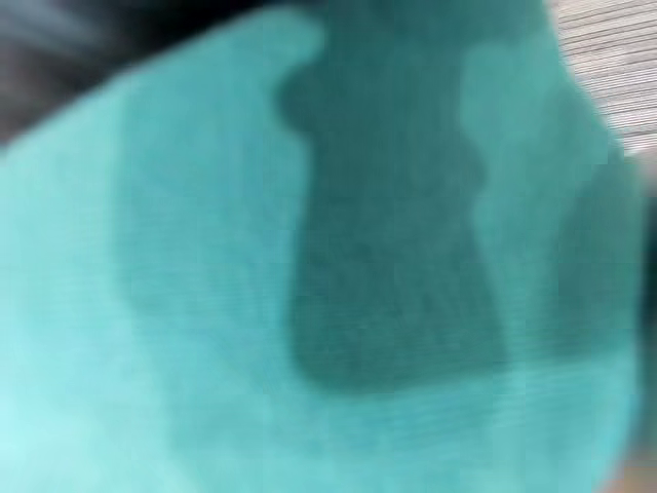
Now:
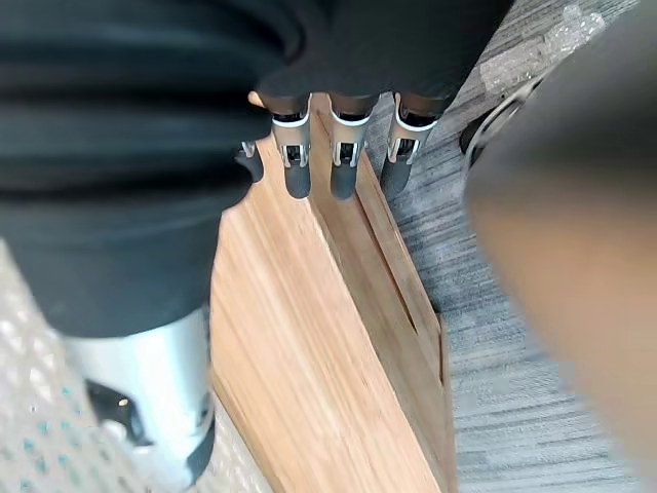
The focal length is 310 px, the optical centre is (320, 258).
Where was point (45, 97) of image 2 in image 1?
moved
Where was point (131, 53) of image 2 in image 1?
moved
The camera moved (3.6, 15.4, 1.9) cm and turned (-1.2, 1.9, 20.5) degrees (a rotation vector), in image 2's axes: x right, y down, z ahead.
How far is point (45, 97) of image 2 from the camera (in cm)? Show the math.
Same point in image 1: it moved, so can't triangulate
Estimated depth ≈ 3.9 cm
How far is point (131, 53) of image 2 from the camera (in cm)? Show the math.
Same point in image 1: it moved, so can't triangulate
Estimated depth ≈ 3.9 cm
